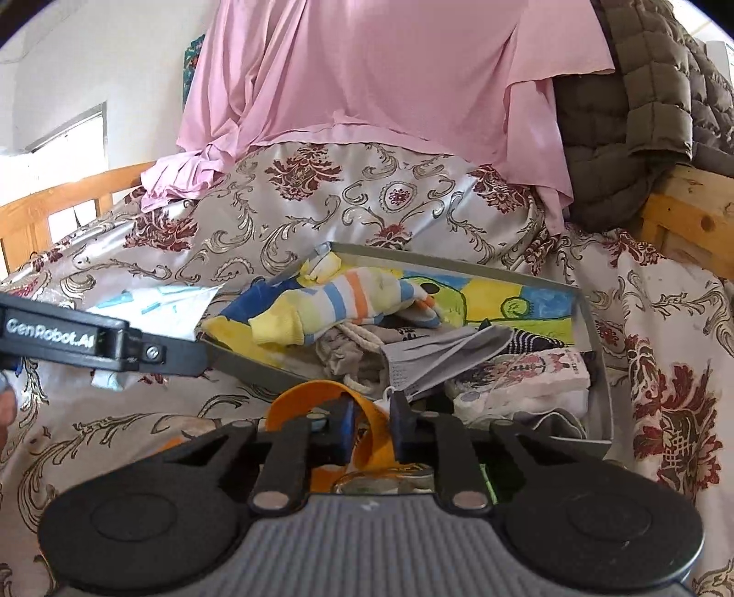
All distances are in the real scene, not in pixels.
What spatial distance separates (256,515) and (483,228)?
523 mm

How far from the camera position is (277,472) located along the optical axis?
0.210 feet

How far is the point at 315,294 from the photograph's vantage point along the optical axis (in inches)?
9.52

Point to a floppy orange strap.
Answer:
(371, 430)

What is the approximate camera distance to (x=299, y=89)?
0.809 m

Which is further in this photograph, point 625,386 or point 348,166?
point 348,166

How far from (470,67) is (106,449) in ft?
3.553

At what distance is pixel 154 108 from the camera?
94.9 centimetres

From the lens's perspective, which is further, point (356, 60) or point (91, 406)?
point (356, 60)

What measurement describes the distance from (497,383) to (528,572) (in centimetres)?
17.5

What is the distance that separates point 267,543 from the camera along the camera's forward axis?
0.144 feet

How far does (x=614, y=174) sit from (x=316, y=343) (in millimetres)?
615

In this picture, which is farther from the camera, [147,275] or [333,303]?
[147,275]

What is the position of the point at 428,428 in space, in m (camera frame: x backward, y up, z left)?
(-0.091, -0.031, -0.016)

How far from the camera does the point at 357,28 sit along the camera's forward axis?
711mm

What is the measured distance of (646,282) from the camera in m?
0.320

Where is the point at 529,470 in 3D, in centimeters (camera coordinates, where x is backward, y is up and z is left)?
(-6.1, -3.2, -3.3)

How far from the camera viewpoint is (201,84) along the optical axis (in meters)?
0.827
